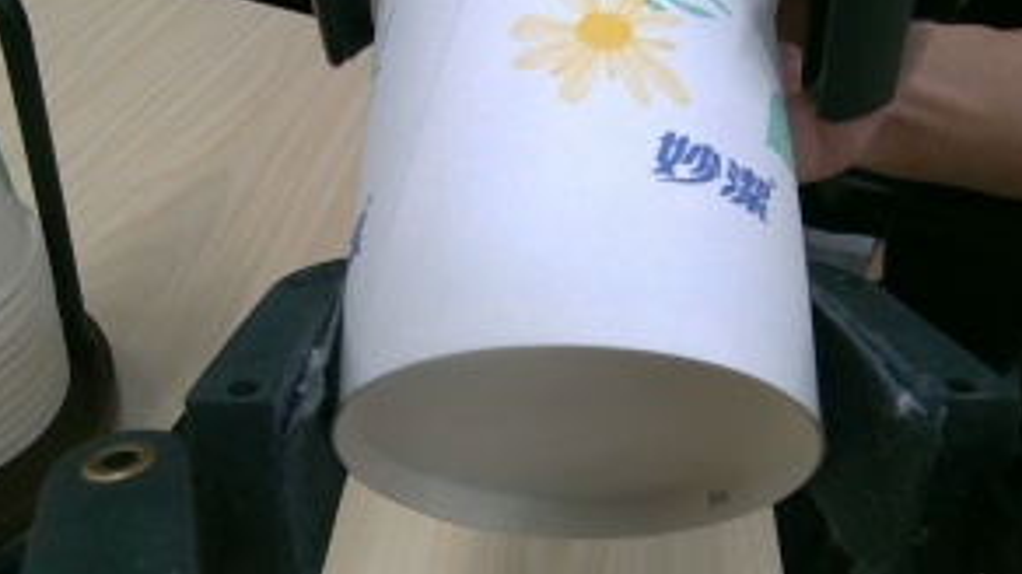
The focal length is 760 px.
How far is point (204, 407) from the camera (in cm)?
6.6
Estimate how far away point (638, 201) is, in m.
0.066
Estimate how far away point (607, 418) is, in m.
0.071
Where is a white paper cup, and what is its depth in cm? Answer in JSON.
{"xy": [579, 383], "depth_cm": 6.5}
